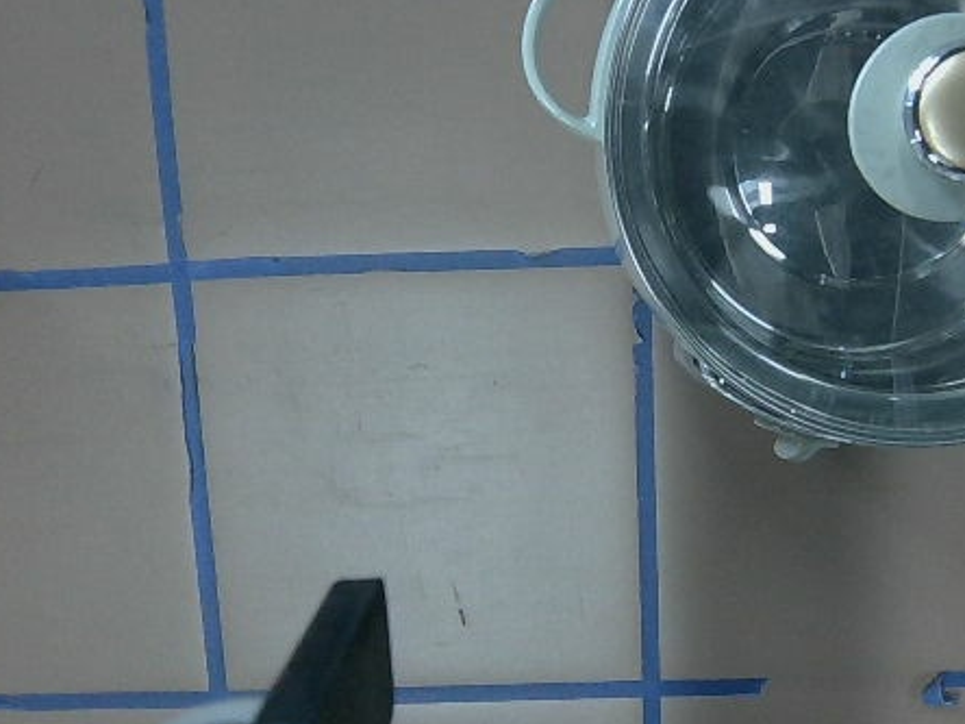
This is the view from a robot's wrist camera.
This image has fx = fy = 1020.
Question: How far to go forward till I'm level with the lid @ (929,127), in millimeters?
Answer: 178

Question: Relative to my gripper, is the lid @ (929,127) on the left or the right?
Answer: right

